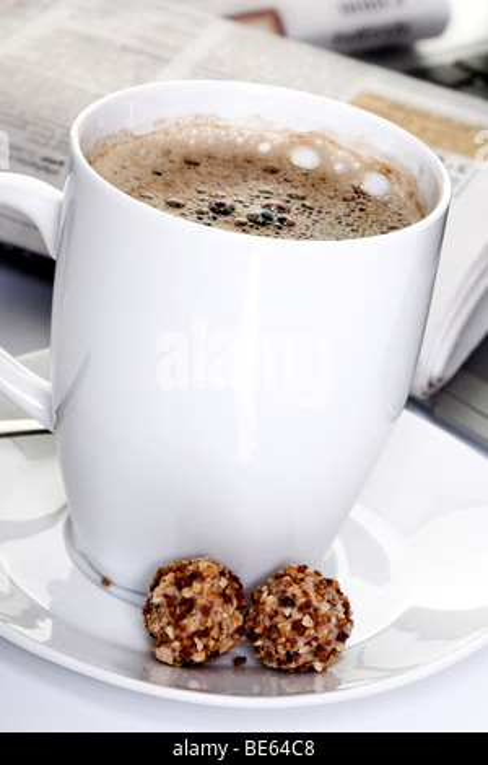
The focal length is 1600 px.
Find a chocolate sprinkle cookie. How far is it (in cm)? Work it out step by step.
Location: (194, 612)
Opposite edges: (171, 664), (217, 563)
Size in pixels = sqrt((217 - 171)**2 + (664 - 563)**2) = 111 px
True size ~ 2.4 cm
Distance from the camera = focal length * true size / size in pixels = 1600 * 2.4 / 111 = 34.6 cm
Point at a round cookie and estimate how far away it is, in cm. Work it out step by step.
Location: (298, 620)
Opposite edges: (267, 666), (327, 580)
Size in pixels = sqrt((327 - 267)**2 + (666 - 580)**2) = 105 px
True size ~ 2.3 cm
Distance from the camera = focal length * true size / size in pixels = 1600 * 2.3 / 105 = 35.0 cm
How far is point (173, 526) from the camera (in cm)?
36.4
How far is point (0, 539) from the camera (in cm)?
37.7
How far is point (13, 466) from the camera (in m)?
0.41
